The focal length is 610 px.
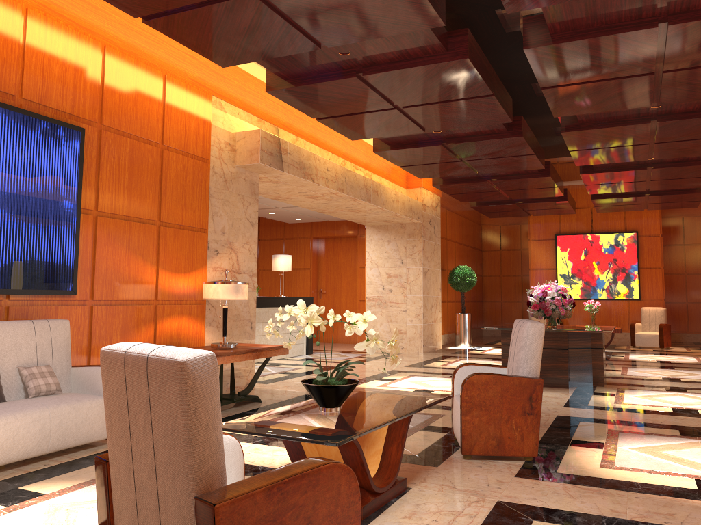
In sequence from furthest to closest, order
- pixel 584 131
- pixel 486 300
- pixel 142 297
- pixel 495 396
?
pixel 486 300 > pixel 584 131 > pixel 142 297 > pixel 495 396

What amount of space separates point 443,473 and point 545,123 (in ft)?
26.1

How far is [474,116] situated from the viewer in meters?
7.19

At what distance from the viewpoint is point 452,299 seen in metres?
15.9

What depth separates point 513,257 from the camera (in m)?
18.7

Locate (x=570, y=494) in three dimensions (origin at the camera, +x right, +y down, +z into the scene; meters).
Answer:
(1.27, 1.48, 3.49)

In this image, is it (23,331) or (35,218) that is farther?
(35,218)

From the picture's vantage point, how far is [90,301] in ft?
17.6

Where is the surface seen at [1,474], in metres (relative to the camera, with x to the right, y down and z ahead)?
(-2.19, 1.49, 3.80)

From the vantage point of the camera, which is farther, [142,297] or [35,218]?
[142,297]

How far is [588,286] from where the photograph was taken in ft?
51.4

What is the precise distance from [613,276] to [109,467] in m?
15.4

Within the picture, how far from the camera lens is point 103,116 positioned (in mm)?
5559

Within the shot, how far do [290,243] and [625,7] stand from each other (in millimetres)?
11769

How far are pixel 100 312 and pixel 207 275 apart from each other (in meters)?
1.59

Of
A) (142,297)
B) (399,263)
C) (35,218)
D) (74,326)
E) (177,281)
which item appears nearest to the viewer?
(35,218)

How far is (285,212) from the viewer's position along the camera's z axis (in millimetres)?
12829

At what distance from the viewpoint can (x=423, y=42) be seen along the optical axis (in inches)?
211

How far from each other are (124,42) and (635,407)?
6.38m

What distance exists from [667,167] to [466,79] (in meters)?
5.62

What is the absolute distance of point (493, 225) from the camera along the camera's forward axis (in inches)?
752

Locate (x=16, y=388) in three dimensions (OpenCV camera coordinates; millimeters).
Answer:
(-2377, 1073, 4321)

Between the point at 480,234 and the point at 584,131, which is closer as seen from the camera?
the point at 584,131
